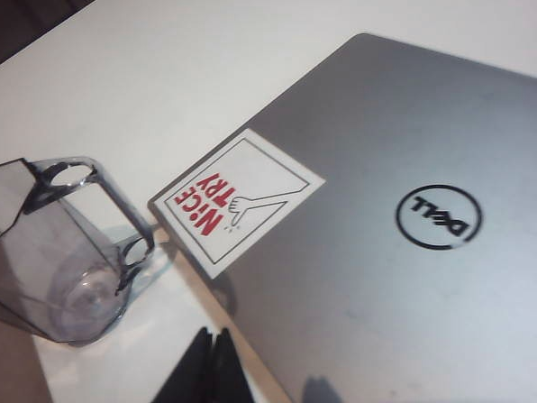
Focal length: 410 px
The cup is located 16.6 cm from the end effector's fingertips.
Moving straight along its axis, the tool tip reaches the level of the white sticker after 16.4 cm.
